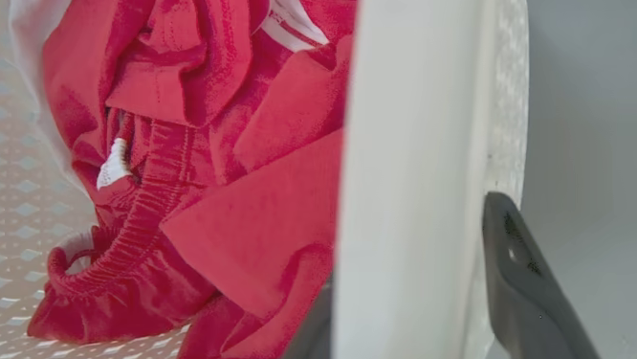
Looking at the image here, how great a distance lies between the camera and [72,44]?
267 mm

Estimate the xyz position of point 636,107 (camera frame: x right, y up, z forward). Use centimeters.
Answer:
(12.2, 2.8, 16.3)

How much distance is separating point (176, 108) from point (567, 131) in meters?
0.166

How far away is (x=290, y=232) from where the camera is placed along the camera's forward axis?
15.2 centimetres

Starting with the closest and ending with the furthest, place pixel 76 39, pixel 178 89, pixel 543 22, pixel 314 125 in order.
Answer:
1. pixel 314 125
2. pixel 543 22
3. pixel 178 89
4. pixel 76 39

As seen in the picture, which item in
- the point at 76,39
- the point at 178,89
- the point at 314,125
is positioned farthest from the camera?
the point at 76,39

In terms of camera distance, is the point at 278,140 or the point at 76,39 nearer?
the point at 278,140

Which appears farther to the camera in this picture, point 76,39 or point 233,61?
point 76,39

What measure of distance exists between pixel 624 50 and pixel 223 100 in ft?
0.547

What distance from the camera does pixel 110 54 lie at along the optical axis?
9.59 inches

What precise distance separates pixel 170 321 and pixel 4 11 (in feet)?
0.578

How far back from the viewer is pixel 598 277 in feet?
0.561

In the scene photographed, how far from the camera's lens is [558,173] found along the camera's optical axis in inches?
7.15

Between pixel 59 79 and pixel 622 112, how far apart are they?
0.266 metres

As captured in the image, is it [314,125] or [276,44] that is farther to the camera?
[276,44]

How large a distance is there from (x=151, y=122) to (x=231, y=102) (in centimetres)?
4.4

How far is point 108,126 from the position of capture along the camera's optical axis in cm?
25.9

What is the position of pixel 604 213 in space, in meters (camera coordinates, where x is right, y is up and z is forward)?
(0.111, -0.014, 0.170)

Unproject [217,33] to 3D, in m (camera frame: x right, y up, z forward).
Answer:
(-0.042, 0.063, 0.221)

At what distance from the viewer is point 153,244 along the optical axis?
24.4 centimetres

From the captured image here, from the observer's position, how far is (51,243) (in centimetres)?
30.2

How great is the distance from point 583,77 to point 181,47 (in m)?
0.174

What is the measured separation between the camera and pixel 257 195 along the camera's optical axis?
156mm
